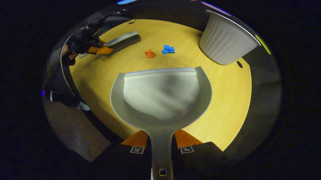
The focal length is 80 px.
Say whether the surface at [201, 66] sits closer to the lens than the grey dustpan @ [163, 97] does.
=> No.
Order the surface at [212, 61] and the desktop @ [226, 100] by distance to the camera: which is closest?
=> The desktop @ [226, 100].
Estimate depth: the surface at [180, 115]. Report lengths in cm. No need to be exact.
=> ~15 centimetres.
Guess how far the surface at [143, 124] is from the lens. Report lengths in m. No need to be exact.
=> ~0.14 metres.
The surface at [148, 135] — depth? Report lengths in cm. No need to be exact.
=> ~11 centimetres.
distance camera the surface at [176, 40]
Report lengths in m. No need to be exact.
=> ~0.30 metres.
